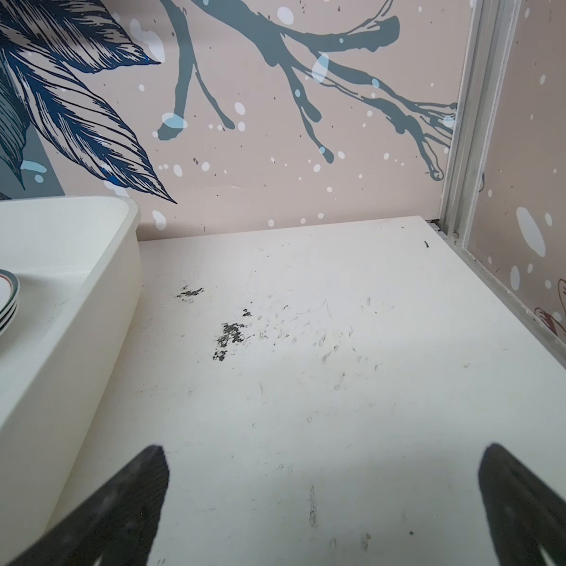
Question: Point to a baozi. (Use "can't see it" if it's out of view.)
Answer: can't see it

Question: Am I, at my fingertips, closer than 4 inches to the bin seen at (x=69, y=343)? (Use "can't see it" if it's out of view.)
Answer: No

